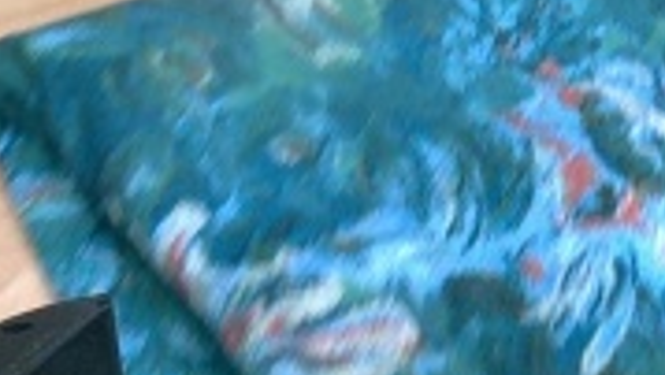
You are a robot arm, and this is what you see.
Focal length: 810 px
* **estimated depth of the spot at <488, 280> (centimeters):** 17.0
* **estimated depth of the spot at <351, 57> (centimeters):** 20.8
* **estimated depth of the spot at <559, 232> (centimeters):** 17.7
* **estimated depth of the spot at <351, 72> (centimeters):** 20.5
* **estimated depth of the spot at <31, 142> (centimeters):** 19.3
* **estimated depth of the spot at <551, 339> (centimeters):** 16.1
